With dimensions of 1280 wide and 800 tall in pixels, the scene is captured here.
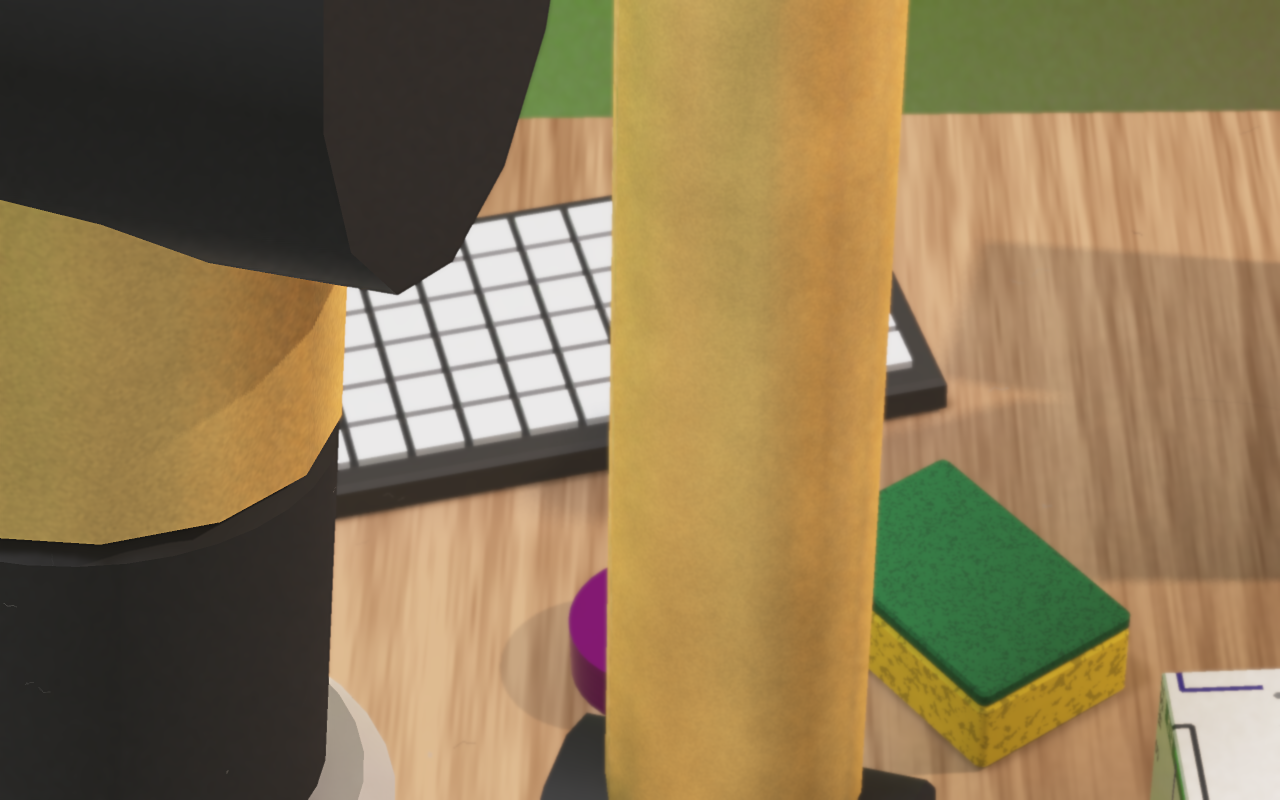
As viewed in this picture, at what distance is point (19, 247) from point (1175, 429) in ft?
2.837

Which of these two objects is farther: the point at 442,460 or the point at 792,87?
the point at 442,460

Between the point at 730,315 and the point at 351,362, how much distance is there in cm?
43.6

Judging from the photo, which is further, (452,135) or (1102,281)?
(1102,281)

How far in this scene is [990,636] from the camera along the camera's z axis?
1108mm

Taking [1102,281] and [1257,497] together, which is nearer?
[1257,497]

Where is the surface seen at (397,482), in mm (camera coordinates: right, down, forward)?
(-78, 27, 1198)

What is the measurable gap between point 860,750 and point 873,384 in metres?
0.112

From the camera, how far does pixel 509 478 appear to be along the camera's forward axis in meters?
1.208

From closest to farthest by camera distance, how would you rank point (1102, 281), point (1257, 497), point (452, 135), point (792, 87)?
point (452, 135)
point (792, 87)
point (1257, 497)
point (1102, 281)

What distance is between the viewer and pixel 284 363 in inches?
16.59

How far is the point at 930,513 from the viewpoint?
1.150 metres

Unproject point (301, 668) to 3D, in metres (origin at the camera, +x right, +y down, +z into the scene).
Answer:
(-0.041, 0.033, 0.449)

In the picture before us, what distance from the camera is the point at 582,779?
0.930 m

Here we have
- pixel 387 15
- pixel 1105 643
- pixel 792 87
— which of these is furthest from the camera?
pixel 1105 643

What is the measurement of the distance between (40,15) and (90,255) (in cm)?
3.6

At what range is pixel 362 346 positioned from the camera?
1.245 metres

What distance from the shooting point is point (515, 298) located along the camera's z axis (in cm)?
126.1

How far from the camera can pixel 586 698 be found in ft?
3.732

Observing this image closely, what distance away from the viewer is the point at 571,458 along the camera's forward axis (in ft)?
3.967

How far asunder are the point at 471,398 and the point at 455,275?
0.065 meters

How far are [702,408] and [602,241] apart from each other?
17.98 inches

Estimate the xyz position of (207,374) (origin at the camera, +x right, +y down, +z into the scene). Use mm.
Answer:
(-48, -3, 412)
